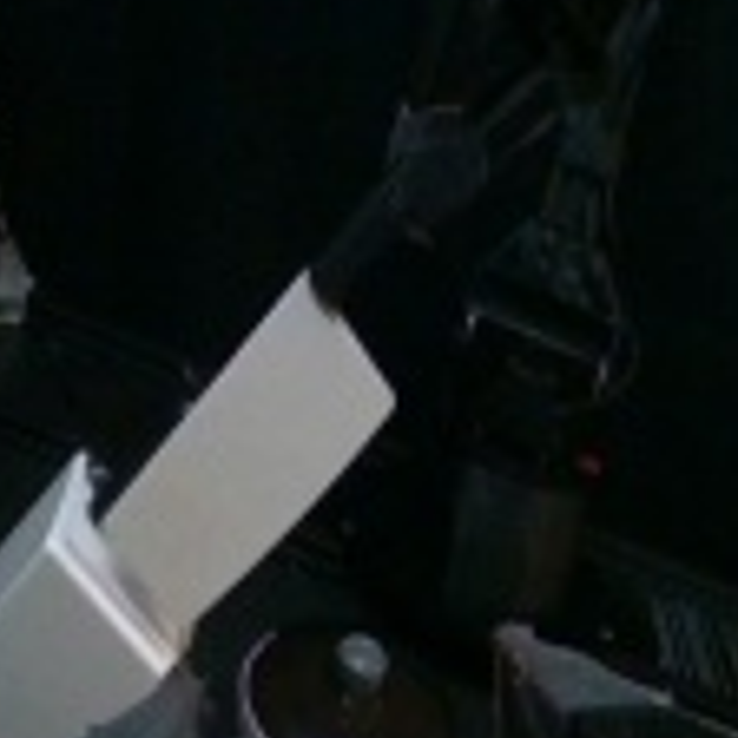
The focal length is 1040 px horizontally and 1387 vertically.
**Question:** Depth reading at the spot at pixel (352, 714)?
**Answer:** Its depth is about 550 mm.

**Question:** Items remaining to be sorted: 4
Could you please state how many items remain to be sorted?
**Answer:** There are 4 items remaining to be sorted.

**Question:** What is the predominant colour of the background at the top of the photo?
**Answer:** Black

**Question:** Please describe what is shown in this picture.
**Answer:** A dimly lit scene shows a broad, pale blade with a dark handle extending from beside a light grey jaw-like part, with a rounded object bearing a knob at the bottom and dark equipment behind.

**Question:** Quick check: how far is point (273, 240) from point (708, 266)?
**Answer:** I get 401 mm.

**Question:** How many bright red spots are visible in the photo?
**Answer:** One red spot

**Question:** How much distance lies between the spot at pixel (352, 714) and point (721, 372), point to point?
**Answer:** Roughly 580 mm in a straight line.

